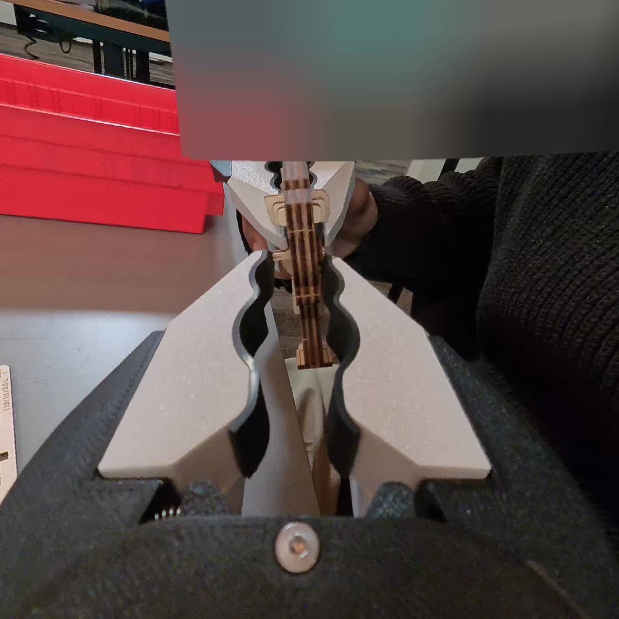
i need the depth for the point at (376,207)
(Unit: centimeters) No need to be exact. 31 centimetres.
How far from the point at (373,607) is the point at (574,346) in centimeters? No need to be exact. 16 centimetres.
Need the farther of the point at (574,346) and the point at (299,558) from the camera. The point at (574,346).
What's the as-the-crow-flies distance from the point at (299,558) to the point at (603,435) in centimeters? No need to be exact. 16 centimetres.
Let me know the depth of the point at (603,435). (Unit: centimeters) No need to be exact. 16 centimetres.
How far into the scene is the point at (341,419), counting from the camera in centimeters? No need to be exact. 7 centimetres.
